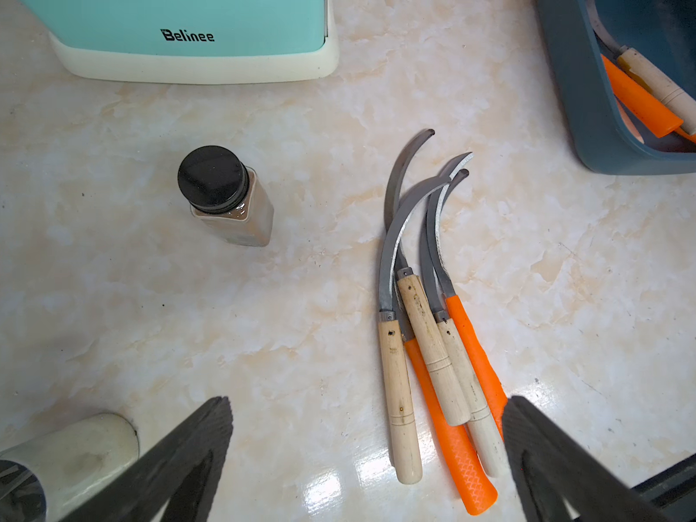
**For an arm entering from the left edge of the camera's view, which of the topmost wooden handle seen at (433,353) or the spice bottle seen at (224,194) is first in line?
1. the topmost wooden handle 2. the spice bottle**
2

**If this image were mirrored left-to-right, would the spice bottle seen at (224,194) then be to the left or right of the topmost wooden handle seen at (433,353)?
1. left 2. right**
2

